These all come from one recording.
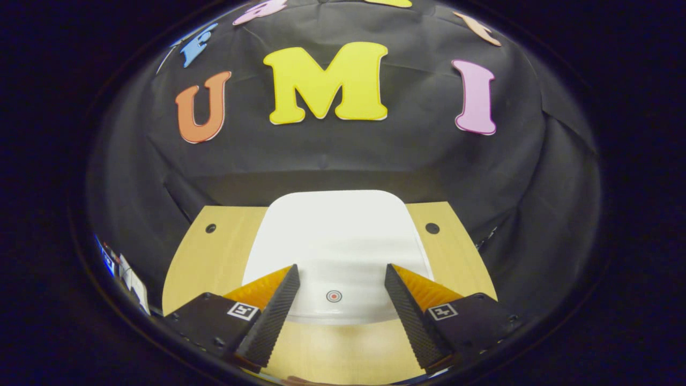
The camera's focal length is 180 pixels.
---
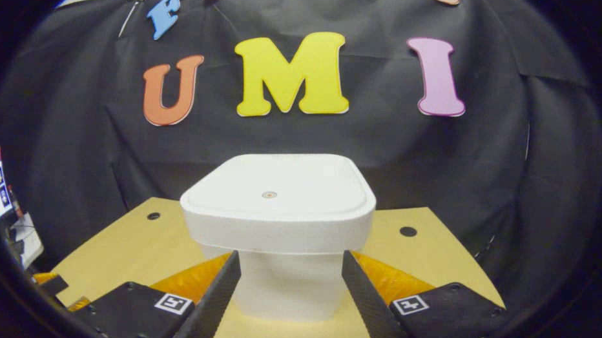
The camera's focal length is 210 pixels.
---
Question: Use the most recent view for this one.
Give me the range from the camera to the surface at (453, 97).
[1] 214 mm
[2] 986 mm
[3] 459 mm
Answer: 3

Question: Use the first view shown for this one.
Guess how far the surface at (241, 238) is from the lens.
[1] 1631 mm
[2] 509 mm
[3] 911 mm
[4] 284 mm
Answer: 2

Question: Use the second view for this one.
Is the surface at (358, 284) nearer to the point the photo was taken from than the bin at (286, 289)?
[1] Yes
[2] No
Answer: 1

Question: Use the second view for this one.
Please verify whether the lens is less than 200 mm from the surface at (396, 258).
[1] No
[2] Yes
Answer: 1

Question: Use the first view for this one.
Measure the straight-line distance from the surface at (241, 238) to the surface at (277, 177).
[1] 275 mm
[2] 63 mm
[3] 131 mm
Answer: 1

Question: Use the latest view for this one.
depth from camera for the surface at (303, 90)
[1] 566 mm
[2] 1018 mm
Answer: 1

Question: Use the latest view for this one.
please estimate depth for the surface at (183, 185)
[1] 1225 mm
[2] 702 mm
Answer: 2

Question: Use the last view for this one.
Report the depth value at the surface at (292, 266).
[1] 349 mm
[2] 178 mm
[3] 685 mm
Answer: 2

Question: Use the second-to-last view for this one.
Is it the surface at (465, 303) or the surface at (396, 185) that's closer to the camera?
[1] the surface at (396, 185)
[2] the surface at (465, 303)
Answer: 2

